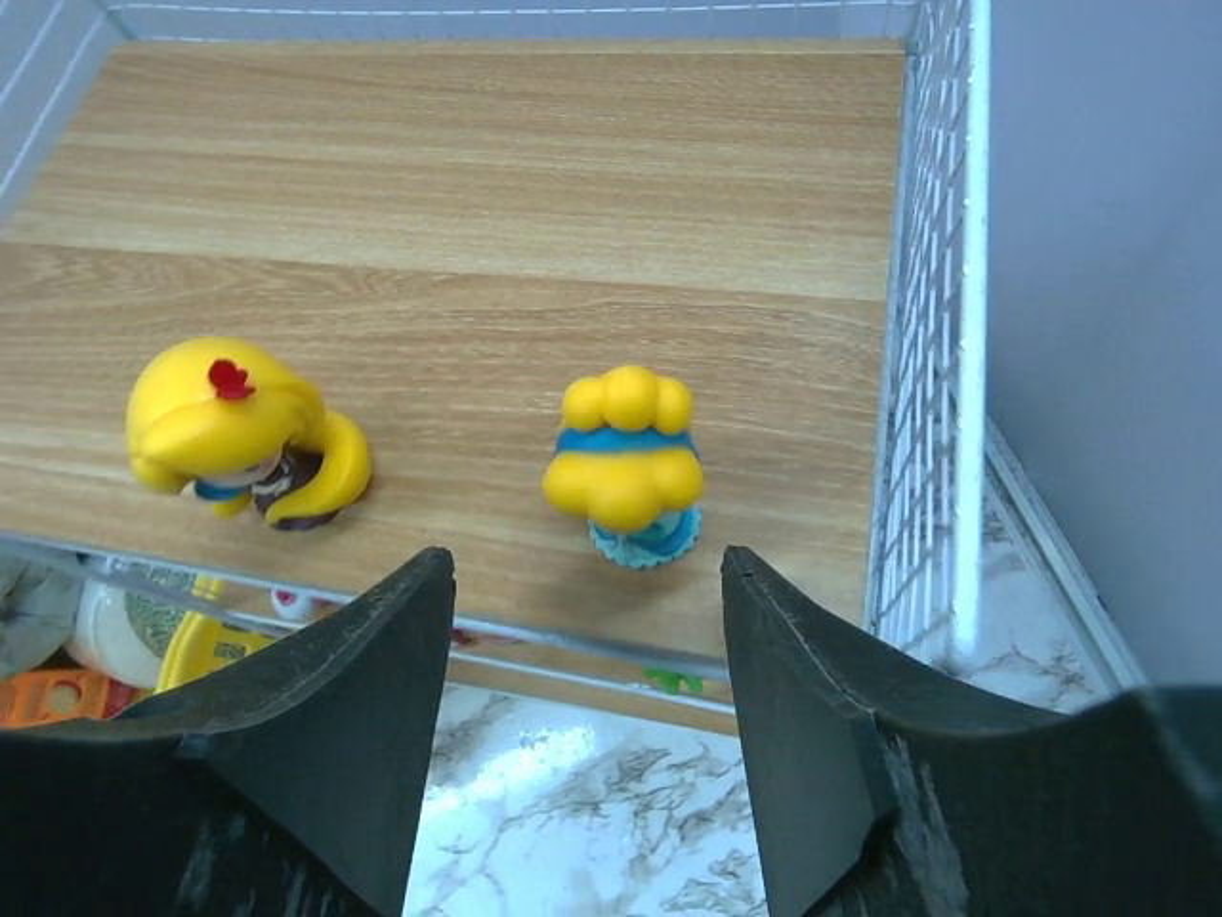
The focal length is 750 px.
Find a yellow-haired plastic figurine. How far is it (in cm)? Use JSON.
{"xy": [222, 421], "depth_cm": 14.5}
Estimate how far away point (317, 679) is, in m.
0.084
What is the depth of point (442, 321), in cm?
20.9
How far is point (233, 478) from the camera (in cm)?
16.1
